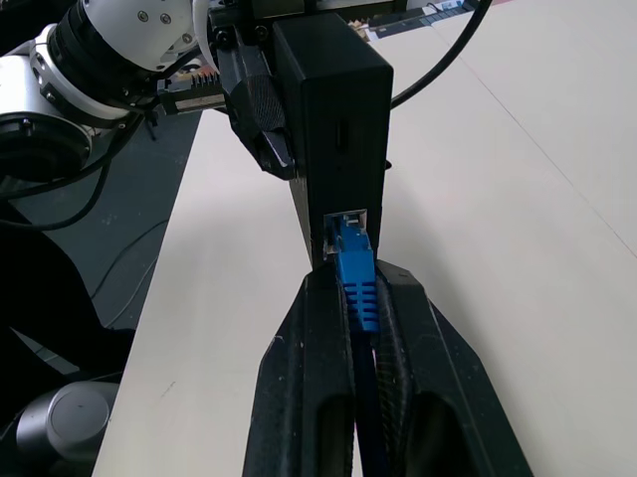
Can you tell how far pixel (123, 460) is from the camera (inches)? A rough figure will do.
About 10 inches.
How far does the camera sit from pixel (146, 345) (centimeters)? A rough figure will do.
Estimated at 31 centimeters.
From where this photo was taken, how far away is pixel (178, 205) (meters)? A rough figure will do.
Somewhere near 0.43 meters.
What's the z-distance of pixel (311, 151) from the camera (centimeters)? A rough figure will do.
9 centimeters.
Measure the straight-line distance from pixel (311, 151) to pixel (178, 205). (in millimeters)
Approximately 370 millimeters.
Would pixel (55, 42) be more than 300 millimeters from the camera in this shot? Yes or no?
no
